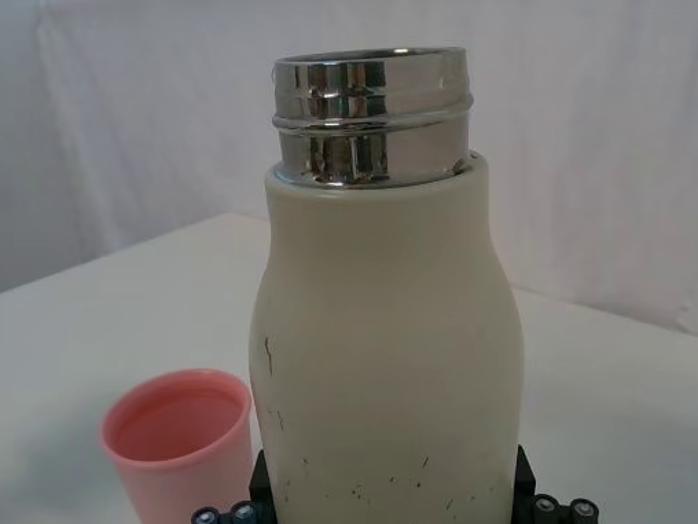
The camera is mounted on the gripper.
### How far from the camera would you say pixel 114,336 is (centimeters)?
47.7 cm.

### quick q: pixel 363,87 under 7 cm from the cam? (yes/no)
No.

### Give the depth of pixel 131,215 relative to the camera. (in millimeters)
926 mm.

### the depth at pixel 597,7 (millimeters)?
385 mm.

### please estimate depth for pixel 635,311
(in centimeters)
45.0 cm.

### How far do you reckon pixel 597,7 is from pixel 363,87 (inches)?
14.5 in.

